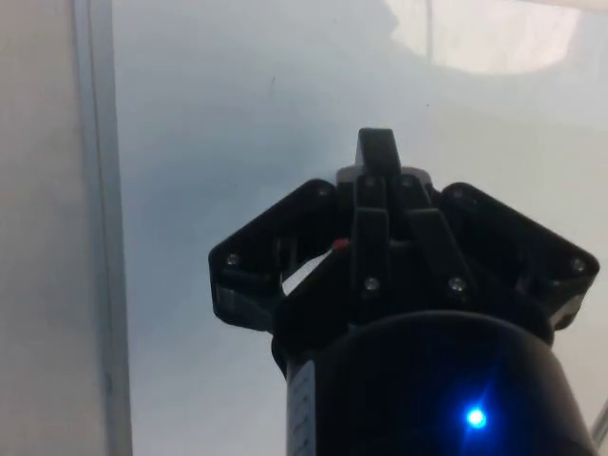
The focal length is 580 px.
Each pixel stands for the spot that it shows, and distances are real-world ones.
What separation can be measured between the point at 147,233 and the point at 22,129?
87 mm

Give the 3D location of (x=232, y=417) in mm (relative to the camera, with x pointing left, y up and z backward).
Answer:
(55, -136, -439)

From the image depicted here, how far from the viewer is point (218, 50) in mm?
292

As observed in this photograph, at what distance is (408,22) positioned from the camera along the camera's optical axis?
0.287 meters

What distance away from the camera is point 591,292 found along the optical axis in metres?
0.384

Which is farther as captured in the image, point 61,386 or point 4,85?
point 61,386

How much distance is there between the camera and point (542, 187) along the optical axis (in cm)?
34.1

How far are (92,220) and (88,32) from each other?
0.110 metres

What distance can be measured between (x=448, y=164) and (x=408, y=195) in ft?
0.541

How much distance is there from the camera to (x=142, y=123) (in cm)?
31.3

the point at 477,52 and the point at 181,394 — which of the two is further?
the point at 181,394

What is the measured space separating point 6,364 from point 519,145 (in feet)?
1.208

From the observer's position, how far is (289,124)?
314mm

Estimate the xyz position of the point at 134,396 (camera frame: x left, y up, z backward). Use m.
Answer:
(0.125, -0.116, -0.425)

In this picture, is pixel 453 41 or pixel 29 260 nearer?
pixel 453 41

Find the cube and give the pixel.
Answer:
(339, 243)

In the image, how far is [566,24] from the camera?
0.290m

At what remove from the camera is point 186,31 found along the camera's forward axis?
0.287 metres
